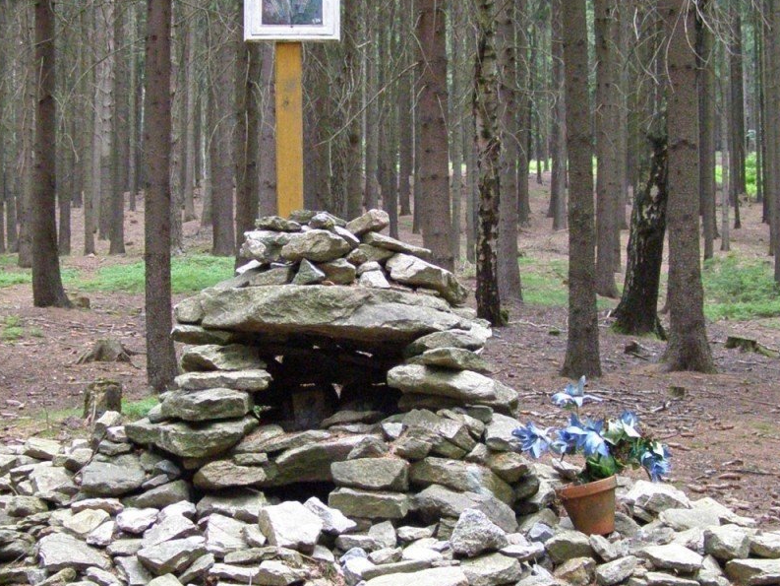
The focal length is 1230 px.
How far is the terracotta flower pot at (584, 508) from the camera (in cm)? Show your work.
Edge pixels: (605, 477), (605, 536)
Physical size ≈ 25.8 cm
Size in pixels = 536 − 477 = 59 px
Distance from the camera = focal length × physical size ÷ size in pixels = 1230 × 25.8 ÷ 59 = 537.9 cm
